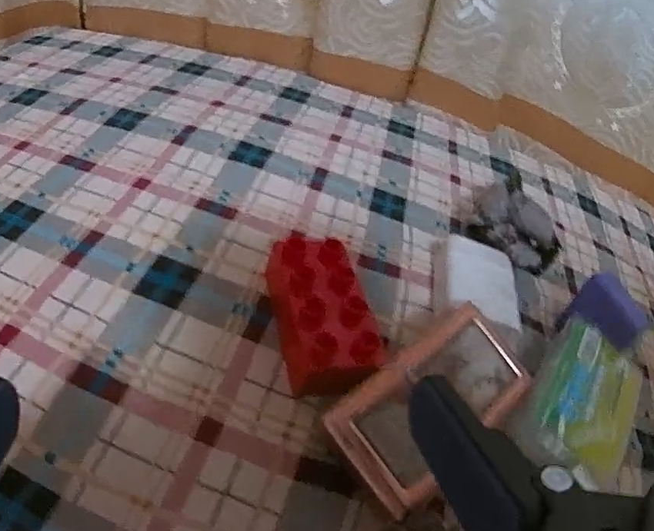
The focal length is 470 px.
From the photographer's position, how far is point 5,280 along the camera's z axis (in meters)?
0.16

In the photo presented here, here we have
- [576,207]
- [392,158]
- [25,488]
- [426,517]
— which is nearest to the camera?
[25,488]

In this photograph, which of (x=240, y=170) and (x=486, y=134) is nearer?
(x=240, y=170)

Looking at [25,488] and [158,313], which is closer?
[25,488]

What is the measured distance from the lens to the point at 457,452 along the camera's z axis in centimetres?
9.2

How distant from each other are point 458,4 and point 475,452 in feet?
1.09

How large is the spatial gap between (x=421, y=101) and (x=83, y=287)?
0.31m

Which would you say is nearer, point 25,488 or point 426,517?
point 25,488

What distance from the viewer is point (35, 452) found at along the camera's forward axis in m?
0.12

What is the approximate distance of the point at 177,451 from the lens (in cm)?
13.5

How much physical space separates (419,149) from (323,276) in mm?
178

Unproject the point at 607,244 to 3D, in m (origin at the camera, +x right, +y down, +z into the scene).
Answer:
(0.215, -0.013, 0.310)

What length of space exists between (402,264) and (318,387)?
0.295ft

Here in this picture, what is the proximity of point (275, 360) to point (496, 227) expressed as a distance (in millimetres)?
127

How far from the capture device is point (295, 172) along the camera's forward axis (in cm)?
26.3

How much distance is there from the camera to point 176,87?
1.022ft

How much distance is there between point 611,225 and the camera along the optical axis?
0.34m

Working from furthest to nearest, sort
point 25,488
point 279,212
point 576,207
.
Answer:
point 576,207 → point 279,212 → point 25,488

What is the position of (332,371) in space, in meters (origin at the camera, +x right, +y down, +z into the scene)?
(0.002, 0.035, 0.155)

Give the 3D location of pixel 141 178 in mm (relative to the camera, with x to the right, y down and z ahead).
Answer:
(-94, -45, 226)

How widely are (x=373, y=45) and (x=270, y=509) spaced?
0.34m

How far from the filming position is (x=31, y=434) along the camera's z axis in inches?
4.75

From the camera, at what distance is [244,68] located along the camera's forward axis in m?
0.37
